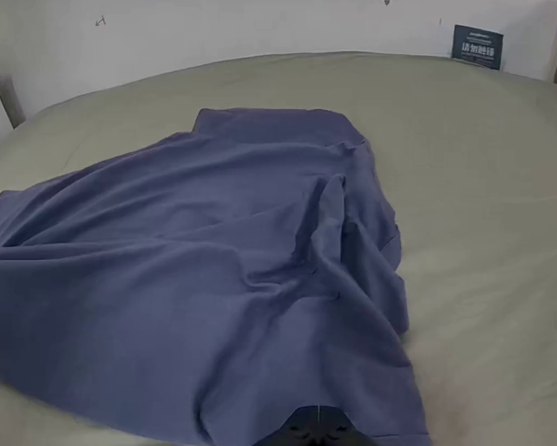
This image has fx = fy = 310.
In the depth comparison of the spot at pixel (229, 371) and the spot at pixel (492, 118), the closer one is the spot at pixel (229, 371).
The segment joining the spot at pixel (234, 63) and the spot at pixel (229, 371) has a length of 88.2 centimetres.
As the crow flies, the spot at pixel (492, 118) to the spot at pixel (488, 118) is 1.3 centimetres.
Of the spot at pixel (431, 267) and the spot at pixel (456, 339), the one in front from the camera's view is the spot at pixel (456, 339).
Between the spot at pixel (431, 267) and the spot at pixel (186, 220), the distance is 20.7 centimetres.
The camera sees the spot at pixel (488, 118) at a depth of 39.5 centimetres.
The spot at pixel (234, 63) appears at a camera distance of 84.0 centimetres.
